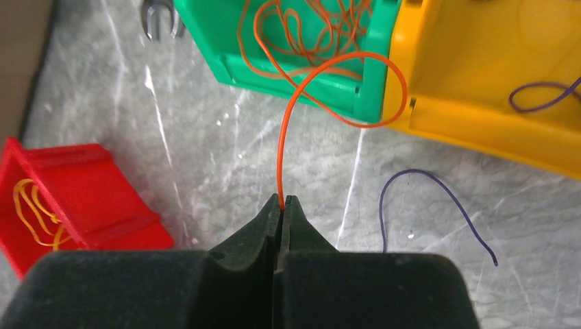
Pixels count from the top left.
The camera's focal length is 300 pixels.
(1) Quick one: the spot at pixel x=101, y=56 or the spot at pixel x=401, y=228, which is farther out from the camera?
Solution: Of the spot at pixel x=401, y=228 and the spot at pixel x=101, y=56, the one farther from the camera is the spot at pixel x=101, y=56.
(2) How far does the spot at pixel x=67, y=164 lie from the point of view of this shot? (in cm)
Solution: Looking through the camera, the spot at pixel x=67, y=164 is about 27.5 cm away.
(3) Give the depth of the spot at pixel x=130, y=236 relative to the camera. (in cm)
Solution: Seen from the camera, the spot at pixel x=130, y=236 lies at a depth of 27.1 cm.
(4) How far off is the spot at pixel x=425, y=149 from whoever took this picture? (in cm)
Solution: Measured from the camera, the spot at pixel x=425, y=149 is 19.6 cm away.
